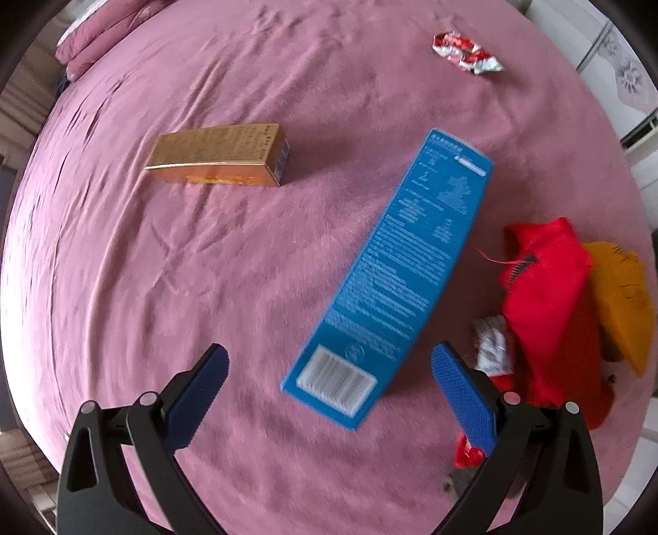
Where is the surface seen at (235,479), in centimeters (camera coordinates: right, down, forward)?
(-8.1, 17.5, 15.3)

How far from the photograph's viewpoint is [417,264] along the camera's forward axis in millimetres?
119

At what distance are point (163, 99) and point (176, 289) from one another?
26.4 centimetres

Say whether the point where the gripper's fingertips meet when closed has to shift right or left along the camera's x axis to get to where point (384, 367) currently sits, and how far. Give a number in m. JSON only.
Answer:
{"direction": "right", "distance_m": 0.026}

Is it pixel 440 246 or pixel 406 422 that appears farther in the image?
pixel 406 422

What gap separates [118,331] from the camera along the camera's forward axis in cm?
18.0

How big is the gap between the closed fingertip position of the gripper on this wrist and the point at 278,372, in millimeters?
59

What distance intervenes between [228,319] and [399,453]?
0.161 meters

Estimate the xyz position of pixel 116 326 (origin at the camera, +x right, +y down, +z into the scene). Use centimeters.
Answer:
(-21.4, 5.1, 18.2)

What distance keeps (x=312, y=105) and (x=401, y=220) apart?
0.148 metres

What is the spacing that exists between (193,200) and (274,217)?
82 millimetres

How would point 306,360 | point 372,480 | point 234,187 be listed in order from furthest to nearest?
point 234,187 → point 372,480 → point 306,360

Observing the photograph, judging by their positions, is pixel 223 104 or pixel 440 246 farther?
pixel 223 104

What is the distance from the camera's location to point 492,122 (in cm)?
16.7

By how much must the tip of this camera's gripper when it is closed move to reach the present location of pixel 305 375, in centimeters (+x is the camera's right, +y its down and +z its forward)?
(-1.2, 1.5, -1.3)

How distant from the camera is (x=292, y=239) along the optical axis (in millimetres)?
175

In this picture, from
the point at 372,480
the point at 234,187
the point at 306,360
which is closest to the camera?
the point at 306,360

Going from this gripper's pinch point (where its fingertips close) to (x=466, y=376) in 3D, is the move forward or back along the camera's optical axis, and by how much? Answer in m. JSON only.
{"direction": "back", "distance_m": 0.049}

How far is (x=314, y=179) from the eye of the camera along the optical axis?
0.179 m

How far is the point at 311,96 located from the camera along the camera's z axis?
189 millimetres

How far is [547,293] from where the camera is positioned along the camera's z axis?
0.084 metres

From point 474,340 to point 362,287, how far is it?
97 millimetres

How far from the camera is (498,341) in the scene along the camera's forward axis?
12.7cm

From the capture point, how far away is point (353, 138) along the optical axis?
0.179 m

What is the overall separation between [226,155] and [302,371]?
15.0cm

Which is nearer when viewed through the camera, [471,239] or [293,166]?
[471,239]

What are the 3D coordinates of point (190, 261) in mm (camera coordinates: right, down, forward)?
(-113, -11, 182)
